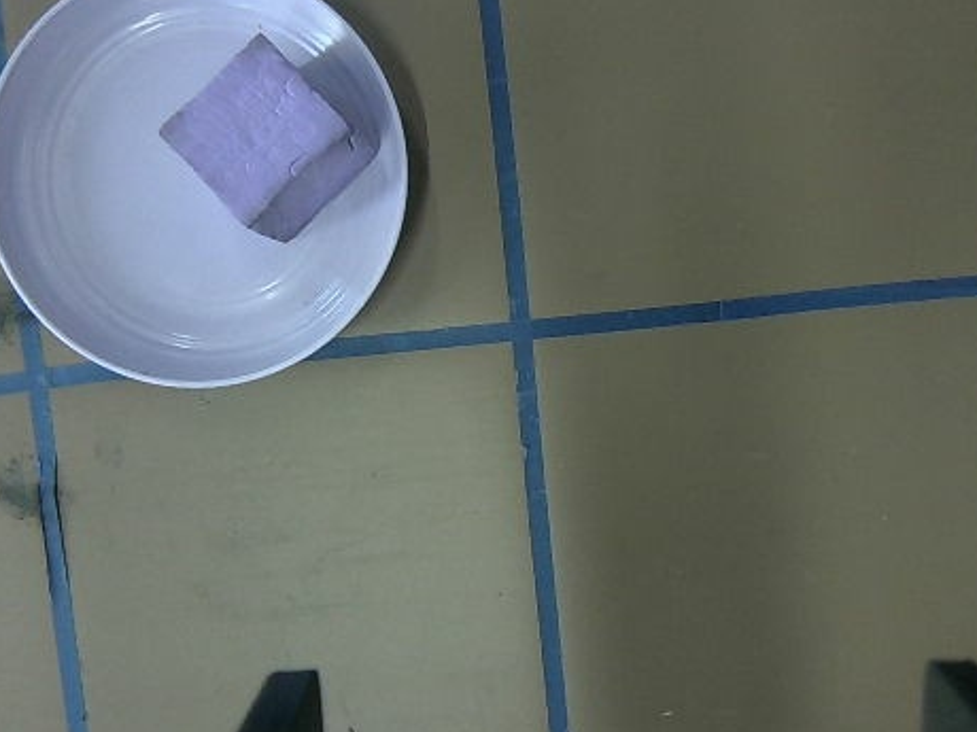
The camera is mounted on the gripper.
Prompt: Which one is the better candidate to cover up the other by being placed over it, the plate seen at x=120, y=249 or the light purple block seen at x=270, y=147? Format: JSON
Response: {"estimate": "the plate"}

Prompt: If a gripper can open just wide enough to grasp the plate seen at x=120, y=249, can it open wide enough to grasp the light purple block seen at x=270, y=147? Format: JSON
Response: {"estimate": "yes"}

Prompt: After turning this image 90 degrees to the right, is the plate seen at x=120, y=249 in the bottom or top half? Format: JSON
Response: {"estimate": "top"}

